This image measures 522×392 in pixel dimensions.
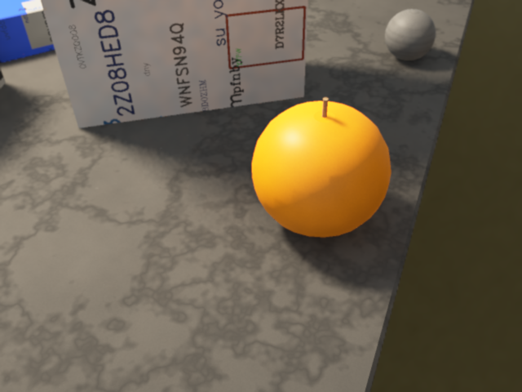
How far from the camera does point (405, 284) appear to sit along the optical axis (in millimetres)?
1172

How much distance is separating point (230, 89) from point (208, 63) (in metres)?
0.027

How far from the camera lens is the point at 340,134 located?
262 millimetres

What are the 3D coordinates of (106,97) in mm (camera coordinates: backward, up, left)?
(-372, 68, 107)

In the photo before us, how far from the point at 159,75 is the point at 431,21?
0.711ft

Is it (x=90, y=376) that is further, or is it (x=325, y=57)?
(x=325, y=57)

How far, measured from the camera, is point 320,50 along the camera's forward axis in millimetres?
463

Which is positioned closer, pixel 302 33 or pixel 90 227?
pixel 90 227

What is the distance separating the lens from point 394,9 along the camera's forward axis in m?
0.521

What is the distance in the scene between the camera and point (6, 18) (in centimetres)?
43.7

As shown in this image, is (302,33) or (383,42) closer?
(302,33)

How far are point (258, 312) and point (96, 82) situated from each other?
0.198m

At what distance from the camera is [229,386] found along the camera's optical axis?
0.238m

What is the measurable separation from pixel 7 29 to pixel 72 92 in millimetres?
131

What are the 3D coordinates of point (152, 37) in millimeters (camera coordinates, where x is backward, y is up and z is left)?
(-351, 103, 70)

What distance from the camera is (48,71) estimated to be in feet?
1.459

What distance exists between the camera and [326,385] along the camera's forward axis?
237mm
